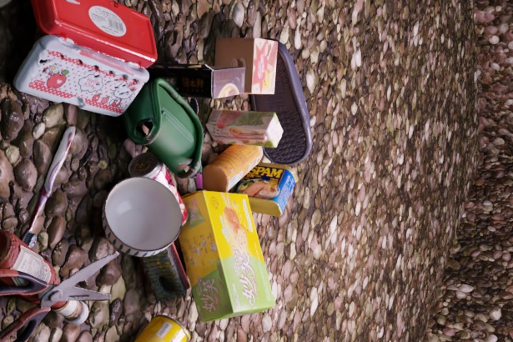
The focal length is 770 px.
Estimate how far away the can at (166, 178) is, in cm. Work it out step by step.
Edges: (131, 161), (188, 215)
True size ≈ 12.1 cm
Apparent size = √((188 − 131)² + (215 − 161)²) = 79 px
Depth = focal length × true size ÷ apparent size = 770 × 12.1 ÷ 79 = 117.9 cm
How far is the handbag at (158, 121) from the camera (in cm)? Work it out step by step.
Edges: (126, 110), (201, 168)
True size ≈ 13.8 cm
Apparent size = √((201 − 126)² + (168 − 110)²) = 95 px
Depth = focal length × true size ÷ apparent size = 770 × 13.8 ÷ 95 = 111.9 cm
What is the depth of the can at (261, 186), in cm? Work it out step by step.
Edges: (276, 164), (254, 212)
True size ≈ 10.1 cm
Apparent size = √((276 − 254)² + (212 − 164)²) = 53 px
Depth = focal length × true size ÷ apparent size = 770 × 10.1 ÷ 53 = 146.7 cm
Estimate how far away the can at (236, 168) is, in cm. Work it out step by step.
Edges: (205, 190), (254, 145)
True size ≈ 11.8 cm
Apparent size = √((254 − 205)² + (190 − 145)²) = 67 px
Depth = focal length × true size ÷ apparent size = 770 × 11.8 ÷ 67 = 135.6 cm
